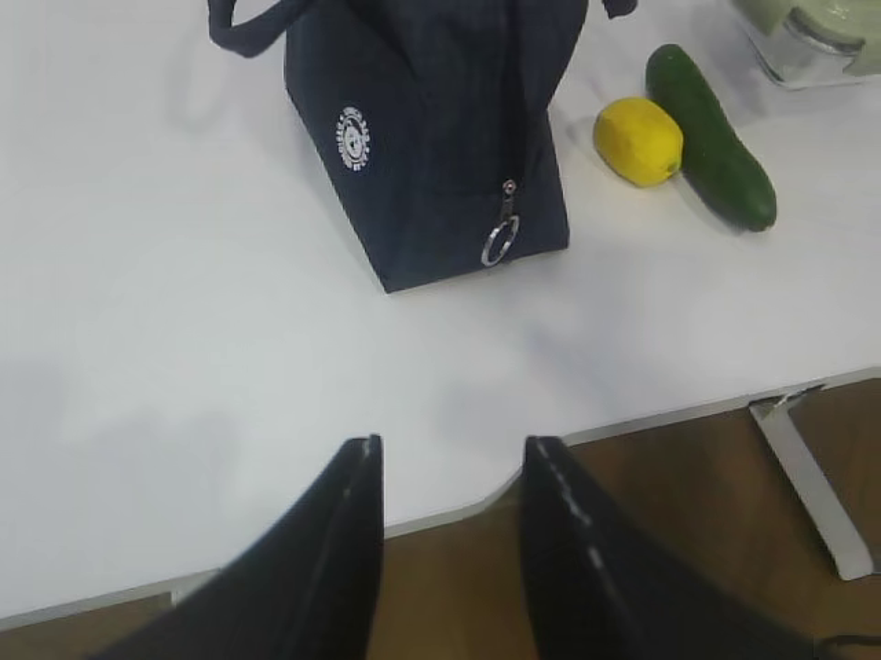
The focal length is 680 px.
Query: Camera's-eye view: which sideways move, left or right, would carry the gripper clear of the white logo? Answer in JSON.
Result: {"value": "right"}
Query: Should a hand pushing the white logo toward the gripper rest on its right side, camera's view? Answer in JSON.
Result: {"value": "no"}
